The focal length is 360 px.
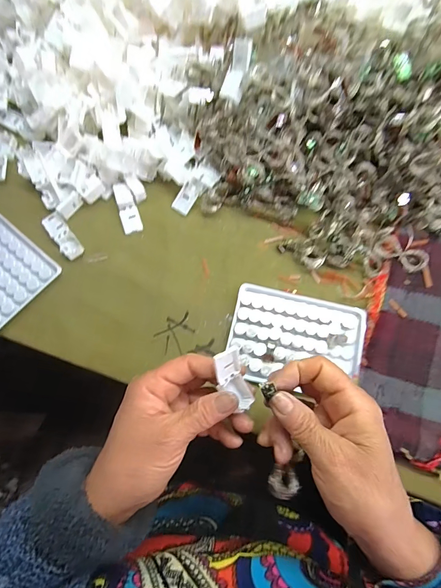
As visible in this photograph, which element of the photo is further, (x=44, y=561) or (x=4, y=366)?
(x=4, y=366)

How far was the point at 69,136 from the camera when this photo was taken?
0.38 meters

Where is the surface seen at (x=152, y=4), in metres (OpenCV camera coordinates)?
(-0.062, -0.268, 0.351)

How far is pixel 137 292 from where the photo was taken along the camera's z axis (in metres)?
0.37

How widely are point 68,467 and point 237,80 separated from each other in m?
0.37

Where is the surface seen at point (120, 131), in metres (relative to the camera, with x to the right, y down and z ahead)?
(-0.105, -0.170, 0.391)

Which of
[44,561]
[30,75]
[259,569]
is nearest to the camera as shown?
[44,561]

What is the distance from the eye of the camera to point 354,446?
0.704 ft

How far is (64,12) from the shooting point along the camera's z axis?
372 mm

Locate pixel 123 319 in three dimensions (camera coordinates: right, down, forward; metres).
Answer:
(-0.097, 0.027, 0.360)

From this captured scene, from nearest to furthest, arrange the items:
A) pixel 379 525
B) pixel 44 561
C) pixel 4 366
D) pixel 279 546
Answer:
pixel 379 525
pixel 44 561
pixel 279 546
pixel 4 366

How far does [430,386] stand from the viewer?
1.061 ft

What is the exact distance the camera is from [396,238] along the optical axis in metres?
0.37

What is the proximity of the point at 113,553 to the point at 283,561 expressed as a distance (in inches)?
5.16

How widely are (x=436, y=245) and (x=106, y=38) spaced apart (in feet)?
1.31

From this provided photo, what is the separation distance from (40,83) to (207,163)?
0.600ft

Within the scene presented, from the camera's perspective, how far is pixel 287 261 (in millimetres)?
379

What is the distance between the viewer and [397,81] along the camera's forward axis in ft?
1.11

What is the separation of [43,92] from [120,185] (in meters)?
0.11

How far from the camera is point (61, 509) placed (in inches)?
8.96

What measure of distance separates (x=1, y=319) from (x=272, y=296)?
0.27 meters

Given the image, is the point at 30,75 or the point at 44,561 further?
the point at 30,75

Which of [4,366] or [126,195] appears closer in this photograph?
[126,195]
